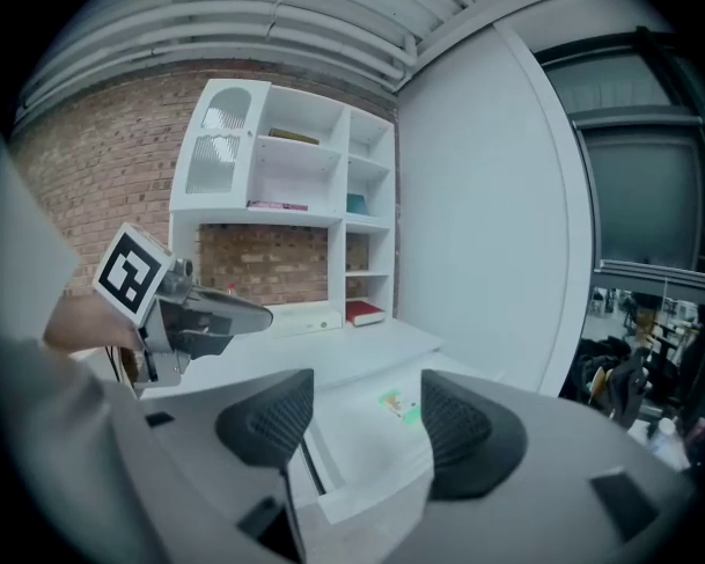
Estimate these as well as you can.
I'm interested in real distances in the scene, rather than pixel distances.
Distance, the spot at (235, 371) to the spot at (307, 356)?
Straight line: 23.3 centimeters.
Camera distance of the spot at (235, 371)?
Depth: 44.2 centimeters.
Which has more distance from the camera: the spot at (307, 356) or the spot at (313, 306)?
The spot at (313, 306) is farther.
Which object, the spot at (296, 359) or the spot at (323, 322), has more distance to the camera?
It would be the spot at (323, 322).
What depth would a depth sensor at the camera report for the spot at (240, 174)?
54.5 centimeters.
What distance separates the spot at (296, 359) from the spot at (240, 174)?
Roughly 70.5 centimeters in a straight line.
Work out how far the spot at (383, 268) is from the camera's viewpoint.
96.0 centimeters or so.
